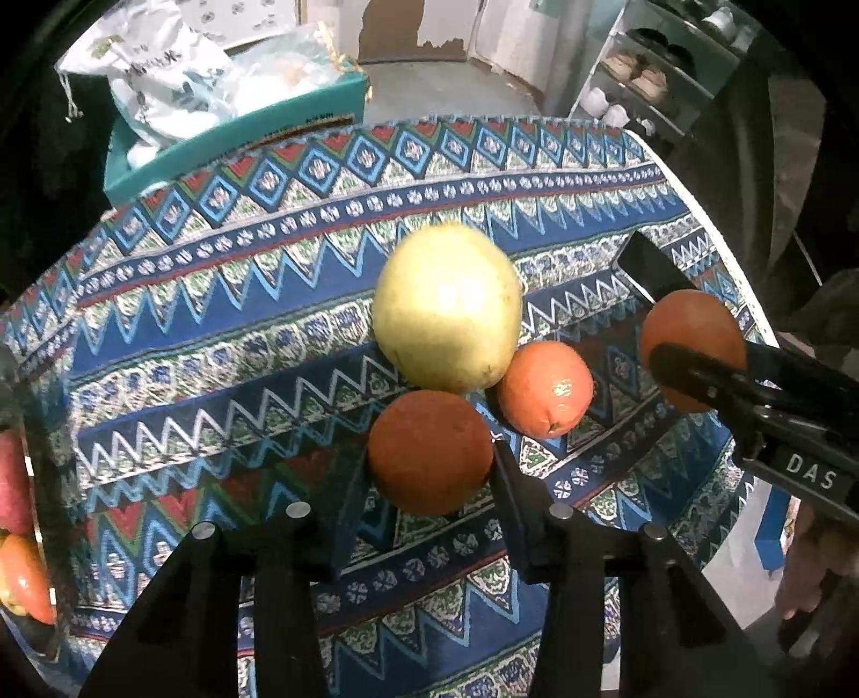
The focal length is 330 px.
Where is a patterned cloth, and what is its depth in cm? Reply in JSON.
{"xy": [198, 355], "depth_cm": 14.3}
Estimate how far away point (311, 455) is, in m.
0.145
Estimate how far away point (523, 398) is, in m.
0.143
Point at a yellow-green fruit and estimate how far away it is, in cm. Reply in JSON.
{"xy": [449, 294], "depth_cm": 12.5}
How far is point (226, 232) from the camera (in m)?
0.170
